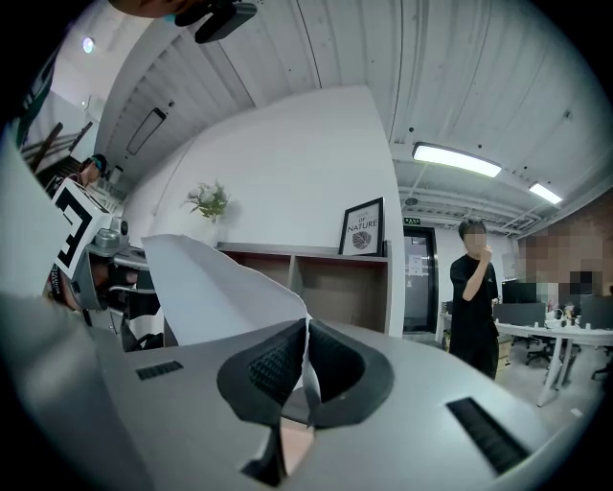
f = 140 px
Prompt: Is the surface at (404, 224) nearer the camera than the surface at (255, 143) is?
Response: No

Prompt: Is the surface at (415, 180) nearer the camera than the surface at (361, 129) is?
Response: No

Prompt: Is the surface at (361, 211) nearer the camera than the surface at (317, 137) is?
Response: Yes

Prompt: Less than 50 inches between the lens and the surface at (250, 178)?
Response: Yes

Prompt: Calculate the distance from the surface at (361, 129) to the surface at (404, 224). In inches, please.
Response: About 101.6 inches apart.

